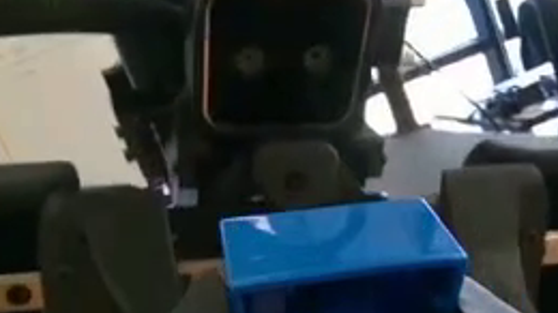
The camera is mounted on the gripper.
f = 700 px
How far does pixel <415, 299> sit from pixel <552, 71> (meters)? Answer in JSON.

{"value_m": 2.399}

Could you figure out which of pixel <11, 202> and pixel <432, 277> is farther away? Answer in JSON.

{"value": "pixel <11, 202>"}

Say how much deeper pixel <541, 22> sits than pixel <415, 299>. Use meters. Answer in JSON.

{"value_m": 2.172}

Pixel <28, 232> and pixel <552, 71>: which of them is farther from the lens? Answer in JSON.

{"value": "pixel <552, 71>"}

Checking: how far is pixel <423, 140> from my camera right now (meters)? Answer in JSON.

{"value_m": 1.337}

